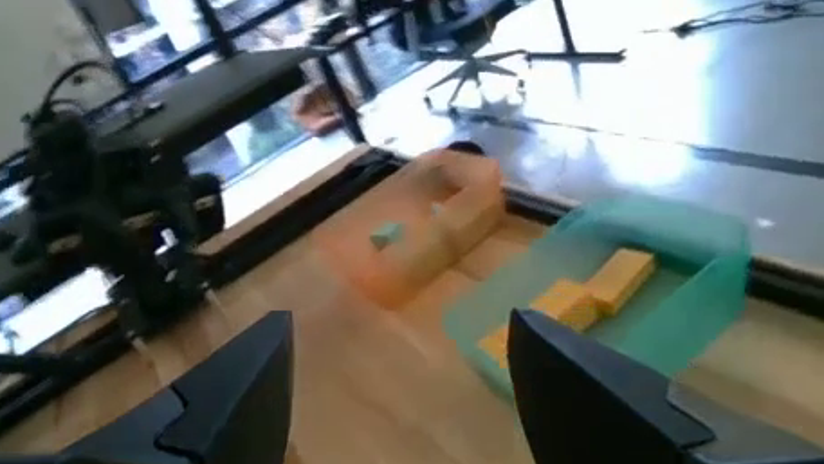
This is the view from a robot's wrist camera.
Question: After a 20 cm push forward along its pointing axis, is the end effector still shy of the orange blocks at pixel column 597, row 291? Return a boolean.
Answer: true

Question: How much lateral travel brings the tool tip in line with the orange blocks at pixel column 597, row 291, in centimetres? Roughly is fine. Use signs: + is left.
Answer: -18

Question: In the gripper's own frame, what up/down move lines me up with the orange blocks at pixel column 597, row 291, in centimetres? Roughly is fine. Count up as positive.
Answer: -15

